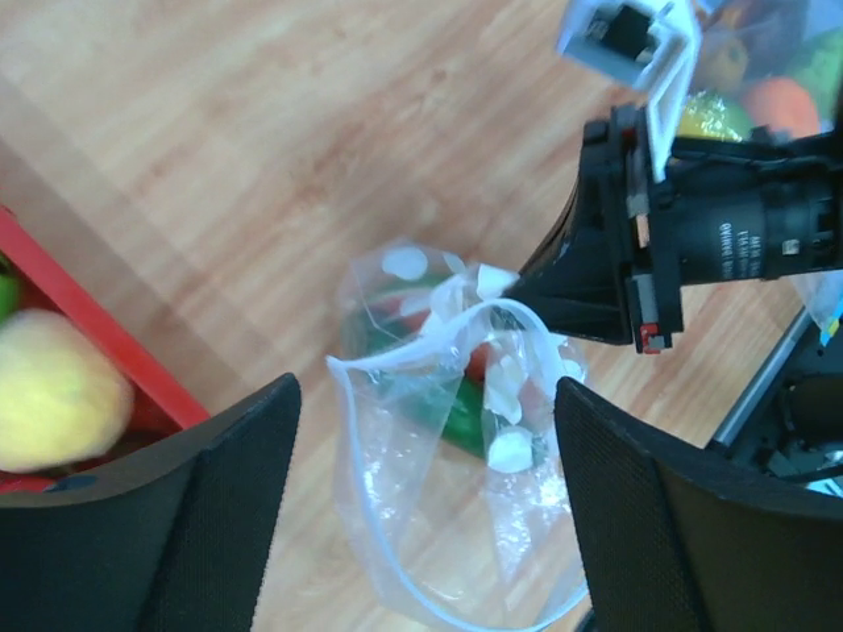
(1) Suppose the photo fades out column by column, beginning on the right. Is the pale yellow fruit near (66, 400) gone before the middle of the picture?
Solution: no
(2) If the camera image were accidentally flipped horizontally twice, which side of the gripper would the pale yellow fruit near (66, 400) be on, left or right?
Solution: left
